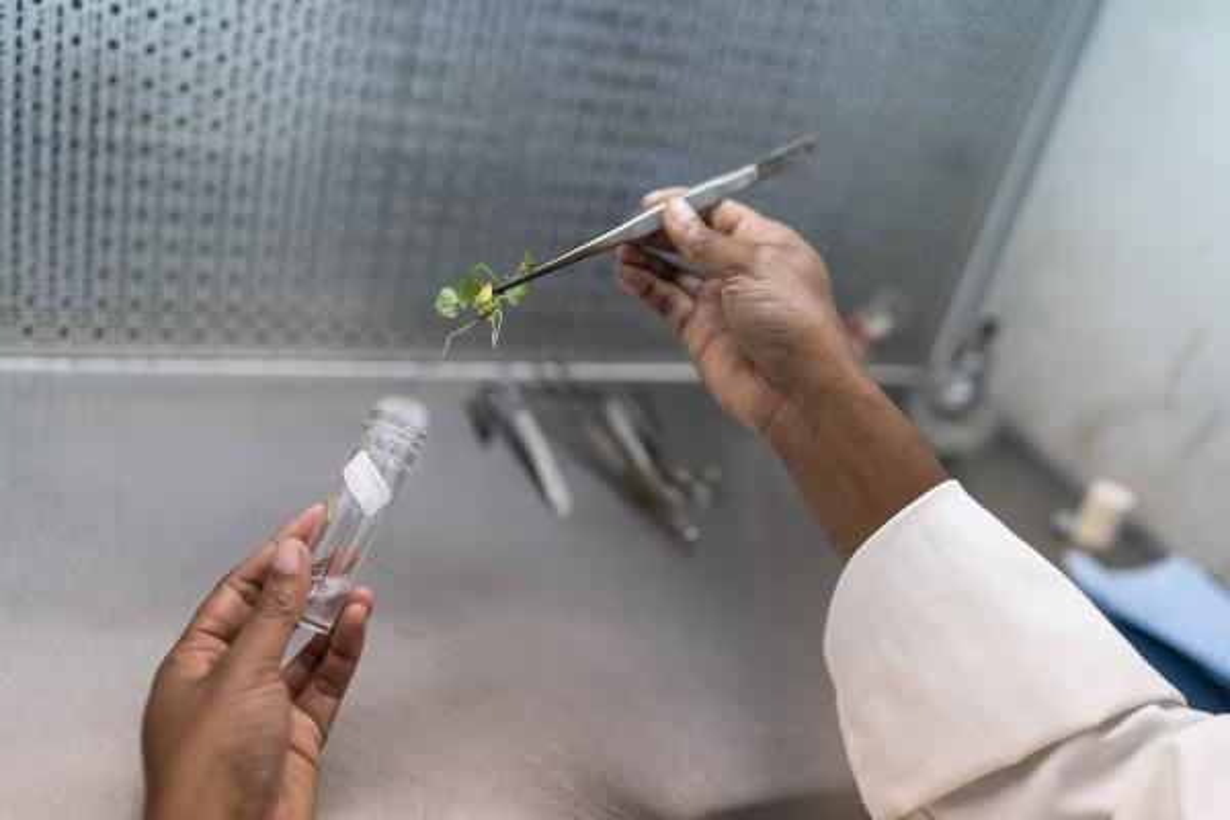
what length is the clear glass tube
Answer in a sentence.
From one end to the other, the clear glass tube is roughly 105 mm.
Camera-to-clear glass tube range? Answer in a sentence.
Measured from the camera, the clear glass tube is 796 mm away.
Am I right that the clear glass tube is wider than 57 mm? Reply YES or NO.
NO
